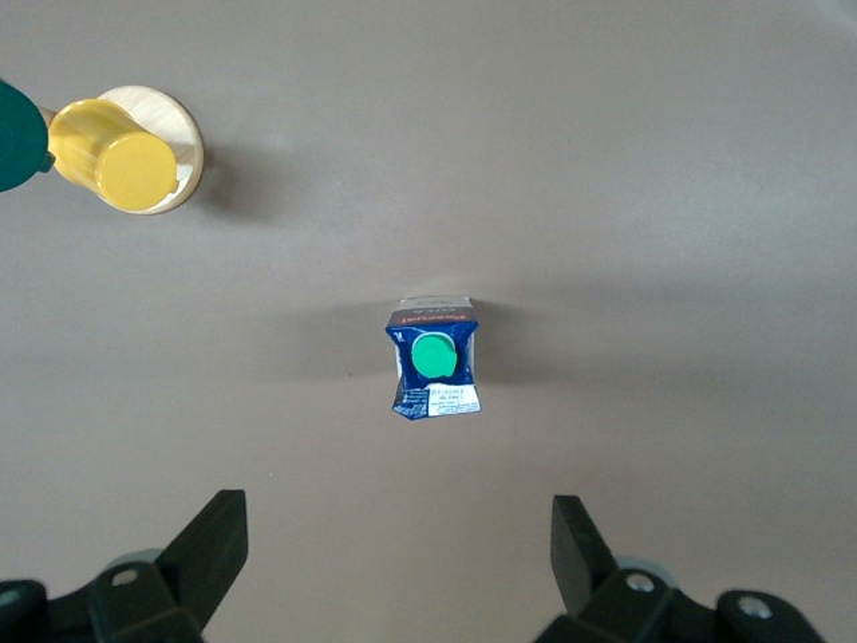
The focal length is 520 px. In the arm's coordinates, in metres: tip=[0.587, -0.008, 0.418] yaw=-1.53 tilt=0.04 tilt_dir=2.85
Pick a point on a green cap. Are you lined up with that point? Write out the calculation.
Green cap: pixel (433, 354)
Spot straight below the gripper: (422, 374)
Error right in the picture ≈ 0.008 m
Error up in the picture ≈ 0.016 m
Picture right, in the arm's axes = (cos(yaw), sin(yaw)) = (cos(-1.53), sin(-1.53)) = (0.041, -0.999)
Picture up, in the arm's axes = (-sin(yaw), cos(yaw)) = (0.999, 0.041)
Move = error right × picture right + error up × picture up = 0.008 × (0.041, -0.999) + 0.016 × (0.999, 0.041) = (0.016, -0.007) m
Target = tip + move = (0.587, -0.008) + (0.016, -0.007) = (0.603, -0.015) m
Distance to move = √(0.016² + (-0.007)²) = 0.017 m
Lined up (within 0.02 m)? 0.017 < 0.02, so yes
